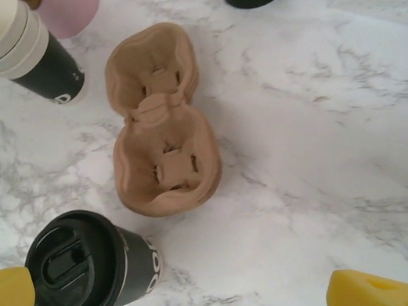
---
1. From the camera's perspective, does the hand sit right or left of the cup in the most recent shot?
right
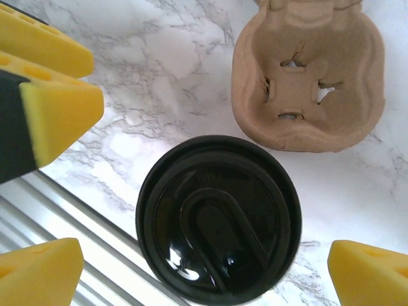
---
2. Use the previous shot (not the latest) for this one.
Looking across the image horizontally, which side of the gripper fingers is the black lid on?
left
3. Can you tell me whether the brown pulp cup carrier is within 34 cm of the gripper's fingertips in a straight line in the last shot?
yes
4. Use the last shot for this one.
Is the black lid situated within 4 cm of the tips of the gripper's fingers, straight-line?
yes
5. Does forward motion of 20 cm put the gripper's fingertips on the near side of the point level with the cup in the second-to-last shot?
no
